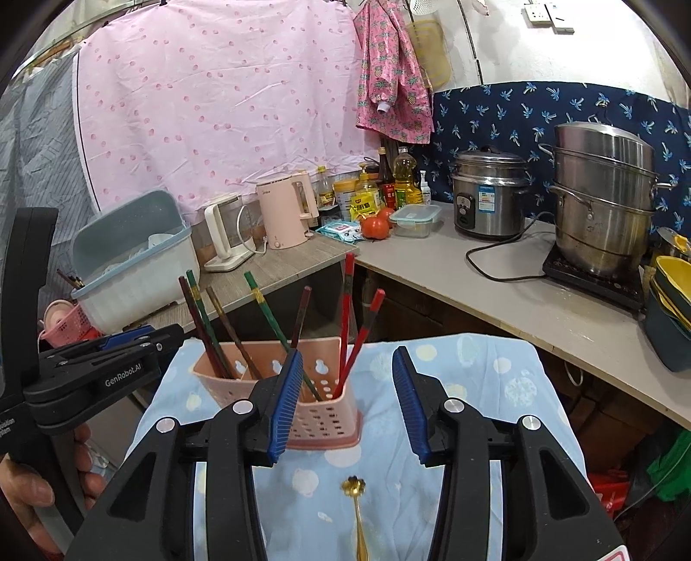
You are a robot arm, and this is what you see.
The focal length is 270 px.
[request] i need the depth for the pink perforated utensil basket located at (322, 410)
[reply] 27.6 cm
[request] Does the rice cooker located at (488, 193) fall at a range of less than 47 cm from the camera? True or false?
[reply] false
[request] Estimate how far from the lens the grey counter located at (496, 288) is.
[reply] 52.3 cm
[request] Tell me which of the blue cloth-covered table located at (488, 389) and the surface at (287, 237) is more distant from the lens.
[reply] the surface at (287, 237)
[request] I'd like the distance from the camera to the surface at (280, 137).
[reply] 87.4 cm
